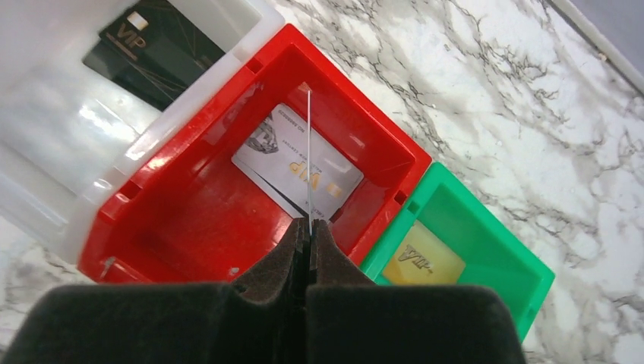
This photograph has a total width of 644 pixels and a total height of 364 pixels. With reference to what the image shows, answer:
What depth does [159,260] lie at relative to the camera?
218 mm

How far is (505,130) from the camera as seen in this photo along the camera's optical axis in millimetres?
326

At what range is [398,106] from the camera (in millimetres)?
293

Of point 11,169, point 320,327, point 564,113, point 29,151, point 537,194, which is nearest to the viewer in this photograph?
point 320,327

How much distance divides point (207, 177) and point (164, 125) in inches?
3.01

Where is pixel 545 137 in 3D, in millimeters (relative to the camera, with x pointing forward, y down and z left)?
(340, -48, -231)

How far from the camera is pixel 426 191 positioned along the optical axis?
0.199 metres

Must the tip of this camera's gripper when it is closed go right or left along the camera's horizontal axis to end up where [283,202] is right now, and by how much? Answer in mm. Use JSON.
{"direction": "left", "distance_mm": 25}

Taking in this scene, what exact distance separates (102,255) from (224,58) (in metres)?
0.123

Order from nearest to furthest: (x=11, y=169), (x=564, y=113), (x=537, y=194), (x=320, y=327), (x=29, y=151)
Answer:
1. (x=320, y=327)
2. (x=11, y=169)
3. (x=29, y=151)
4. (x=537, y=194)
5. (x=564, y=113)

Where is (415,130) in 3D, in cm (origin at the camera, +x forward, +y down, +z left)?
(29.5, -4.8, -8.2)

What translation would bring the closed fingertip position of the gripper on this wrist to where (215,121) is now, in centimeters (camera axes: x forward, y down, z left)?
(2.2, -5.1, 5.1)

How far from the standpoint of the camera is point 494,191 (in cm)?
31.4

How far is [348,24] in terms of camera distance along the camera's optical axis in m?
0.287

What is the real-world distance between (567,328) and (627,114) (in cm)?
25.8

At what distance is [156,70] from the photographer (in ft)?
0.766

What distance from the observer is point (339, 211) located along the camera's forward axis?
25.5cm

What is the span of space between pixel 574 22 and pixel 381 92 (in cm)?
26.9

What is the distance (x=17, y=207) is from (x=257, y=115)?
0.146 meters

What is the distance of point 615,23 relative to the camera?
37.5 centimetres

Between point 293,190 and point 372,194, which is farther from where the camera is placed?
point 293,190

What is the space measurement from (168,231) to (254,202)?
6.1 centimetres

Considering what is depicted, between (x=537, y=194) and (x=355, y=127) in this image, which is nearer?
(x=355, y=127)

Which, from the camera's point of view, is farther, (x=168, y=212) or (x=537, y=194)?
(x=537, y=194)

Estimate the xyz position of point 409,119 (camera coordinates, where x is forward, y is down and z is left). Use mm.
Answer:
(295, -58, -77)

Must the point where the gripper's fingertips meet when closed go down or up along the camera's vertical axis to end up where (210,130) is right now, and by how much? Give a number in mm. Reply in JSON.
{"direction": "up", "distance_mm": 47}

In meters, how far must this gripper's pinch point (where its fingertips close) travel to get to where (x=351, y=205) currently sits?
0.101
